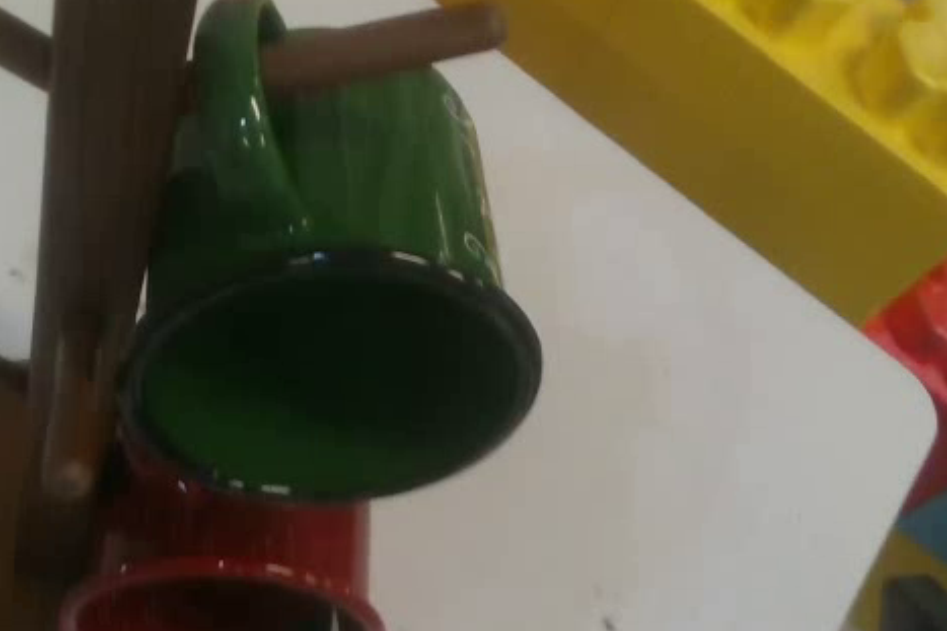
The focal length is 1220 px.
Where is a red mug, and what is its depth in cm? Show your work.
Location: (278, 556)
Edge pixels: (95, 566), (382, 622)
Size in pixels = √((382 − 95)² + (622 − 566)²) = 292 px
Actual size ≈ 8.4 cm
Distance from the camera = focal length × actual size ÷ size in pixels = 1220 × 8.4 ÷ 292 = 35.1 cm
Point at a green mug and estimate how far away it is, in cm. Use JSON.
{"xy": [331, 349], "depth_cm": 30.8}
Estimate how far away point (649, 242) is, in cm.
61.2
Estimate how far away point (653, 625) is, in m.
0.52
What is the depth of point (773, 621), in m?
0.54
